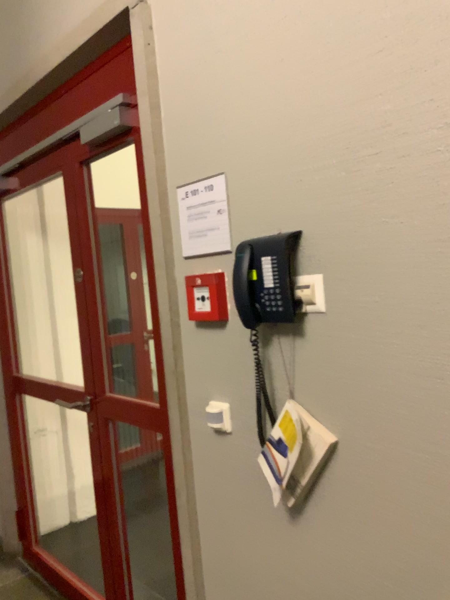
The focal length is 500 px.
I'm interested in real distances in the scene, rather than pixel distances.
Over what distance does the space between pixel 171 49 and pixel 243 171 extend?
488 millimetres

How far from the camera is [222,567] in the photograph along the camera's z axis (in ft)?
4.91

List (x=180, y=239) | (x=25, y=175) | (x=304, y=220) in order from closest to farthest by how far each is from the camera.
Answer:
(x=304, y=220)
(x=180, y=239)
(x=25, y=175)

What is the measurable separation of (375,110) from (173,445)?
4.03 feet

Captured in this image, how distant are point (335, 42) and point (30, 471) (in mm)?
2878

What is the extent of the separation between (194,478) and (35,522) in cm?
193

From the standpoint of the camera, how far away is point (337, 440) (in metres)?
1.15

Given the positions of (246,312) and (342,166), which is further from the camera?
(246,312)

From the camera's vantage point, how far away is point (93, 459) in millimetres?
2072

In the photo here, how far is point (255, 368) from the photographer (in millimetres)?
1312

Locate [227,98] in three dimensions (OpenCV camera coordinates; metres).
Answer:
(0.01, -0.51, 1.32)

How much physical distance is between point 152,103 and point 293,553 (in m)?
1.35

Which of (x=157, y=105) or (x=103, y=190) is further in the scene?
(x=103, y=190)

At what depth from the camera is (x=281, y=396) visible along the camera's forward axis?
1255 mm

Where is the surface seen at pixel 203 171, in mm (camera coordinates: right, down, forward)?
(-56, -344, 1414)

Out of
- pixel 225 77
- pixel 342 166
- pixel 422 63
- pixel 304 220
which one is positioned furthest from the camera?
pixel 225 77

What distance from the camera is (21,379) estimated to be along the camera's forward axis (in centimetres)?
275

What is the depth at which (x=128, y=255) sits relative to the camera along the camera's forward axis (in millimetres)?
3803

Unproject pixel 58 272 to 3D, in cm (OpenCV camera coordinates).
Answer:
(-107, -14, 325)

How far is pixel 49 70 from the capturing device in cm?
201

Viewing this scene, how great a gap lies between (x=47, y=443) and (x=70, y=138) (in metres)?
2.00

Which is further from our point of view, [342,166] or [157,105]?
[157,105]

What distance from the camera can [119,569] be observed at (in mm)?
2113
